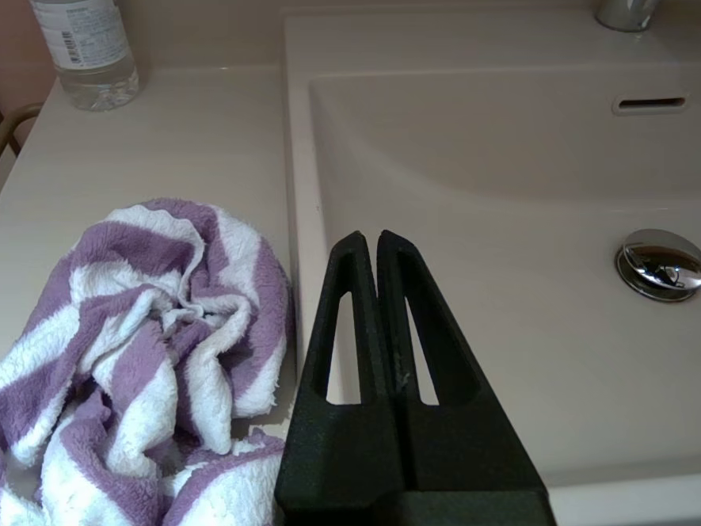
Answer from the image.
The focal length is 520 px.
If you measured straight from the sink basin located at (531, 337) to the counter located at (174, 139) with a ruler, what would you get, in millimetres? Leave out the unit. 345
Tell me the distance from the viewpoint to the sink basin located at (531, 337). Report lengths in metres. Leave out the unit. 0.383
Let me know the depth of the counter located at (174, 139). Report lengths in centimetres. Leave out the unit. 46.2
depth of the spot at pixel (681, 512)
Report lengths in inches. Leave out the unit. 7.6
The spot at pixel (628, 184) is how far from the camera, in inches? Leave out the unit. 18.9
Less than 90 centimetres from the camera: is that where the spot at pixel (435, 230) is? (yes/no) Yes
